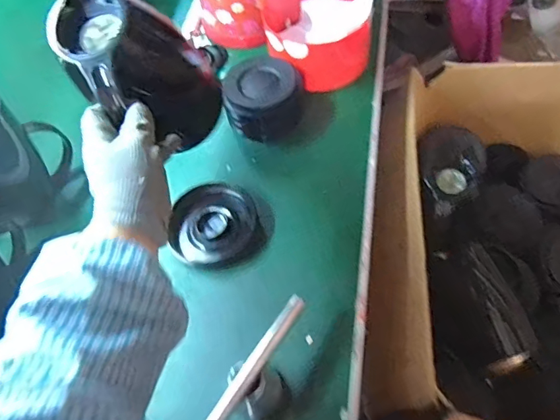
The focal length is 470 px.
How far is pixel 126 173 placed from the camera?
1.221ft

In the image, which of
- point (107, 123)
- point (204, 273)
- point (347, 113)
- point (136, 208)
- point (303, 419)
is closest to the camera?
point (136, 208)

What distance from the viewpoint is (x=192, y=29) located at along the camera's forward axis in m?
0.857

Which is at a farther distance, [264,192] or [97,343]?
[264,192]

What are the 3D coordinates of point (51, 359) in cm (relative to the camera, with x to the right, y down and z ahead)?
(-13.4, 8.8, 29.0)

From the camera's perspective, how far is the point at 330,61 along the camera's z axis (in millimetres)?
720

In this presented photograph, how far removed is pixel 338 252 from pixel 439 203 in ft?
0.596

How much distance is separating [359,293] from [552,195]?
0.563 metres

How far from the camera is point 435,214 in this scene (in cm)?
68.4

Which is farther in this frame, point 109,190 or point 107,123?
point 107,123

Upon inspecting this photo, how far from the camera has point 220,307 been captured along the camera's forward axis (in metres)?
0.611

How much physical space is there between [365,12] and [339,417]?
567 millimetres

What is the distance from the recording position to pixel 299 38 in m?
0.796

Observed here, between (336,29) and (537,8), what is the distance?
70.3 centimetres

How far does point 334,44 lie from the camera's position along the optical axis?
705mm

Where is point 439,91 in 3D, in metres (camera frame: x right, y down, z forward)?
(0.293, -0.218, 0.832)

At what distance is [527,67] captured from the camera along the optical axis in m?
0.816

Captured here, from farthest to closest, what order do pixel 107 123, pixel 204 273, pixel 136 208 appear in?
1. pixel 204 273
2. pixel 107 123
3. pixel 136 208

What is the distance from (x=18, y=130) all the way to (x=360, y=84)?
1.662 ft

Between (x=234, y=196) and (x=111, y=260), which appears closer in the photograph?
(x=111, y=260)

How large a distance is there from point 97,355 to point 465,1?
1167 mm

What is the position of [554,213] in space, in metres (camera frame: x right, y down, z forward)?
(0.539, 0.008, 0.890)

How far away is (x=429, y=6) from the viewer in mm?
1286
